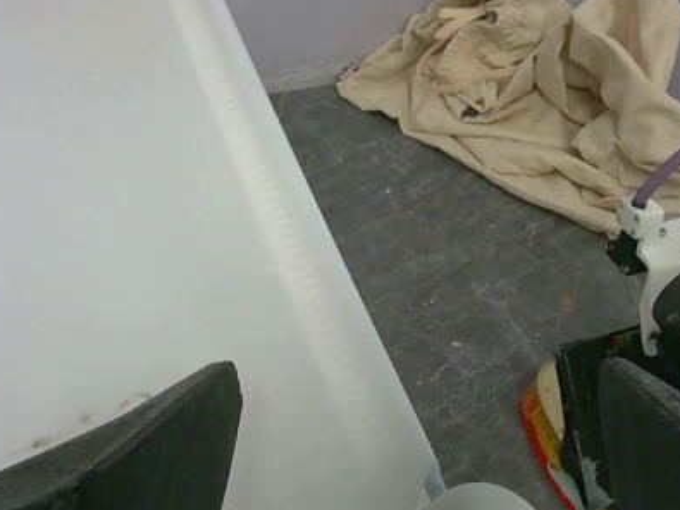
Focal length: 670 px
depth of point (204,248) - 0.205 metres.
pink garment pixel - Not in this picture.
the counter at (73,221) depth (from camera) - 0.209 metres.
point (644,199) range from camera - 0.350 metres.
